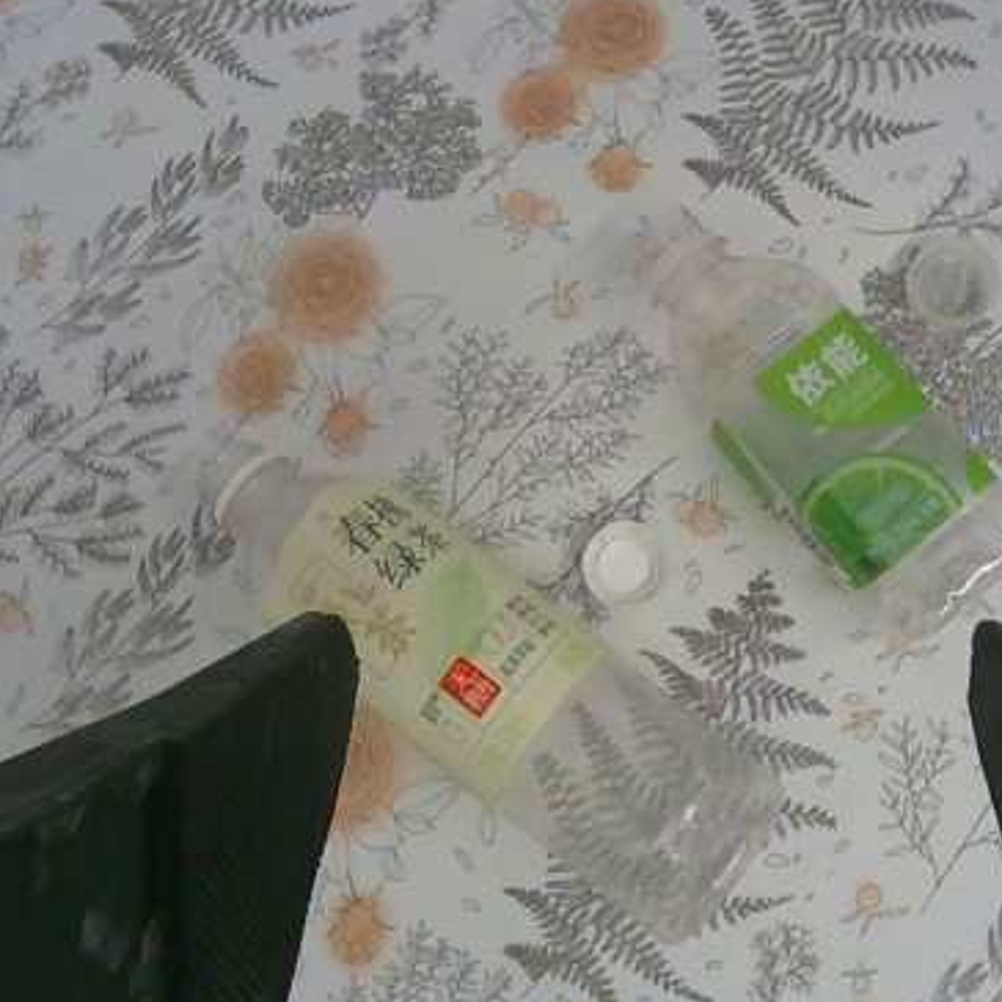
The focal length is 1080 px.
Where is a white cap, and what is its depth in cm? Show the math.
Position in the image: (620, 568)
Edge pixels: (620, 521), (620, 601)
Span in pixels = 601 − 521 = 80 px
True span ≈ 2.8 cm
Distance = focal length × true span ÷ span in pixels = 1080 × 2.8 ÷ 80 = 37.8 cm
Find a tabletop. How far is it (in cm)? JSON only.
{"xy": [53, 254], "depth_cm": 40.1}
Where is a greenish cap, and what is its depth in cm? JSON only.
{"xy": [953, 276], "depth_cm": 39.9}
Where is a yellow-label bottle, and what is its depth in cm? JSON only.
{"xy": [466, 656], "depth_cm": 32.0}
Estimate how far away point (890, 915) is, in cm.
36.5
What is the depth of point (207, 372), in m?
0.394
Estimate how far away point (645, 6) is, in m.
0.417
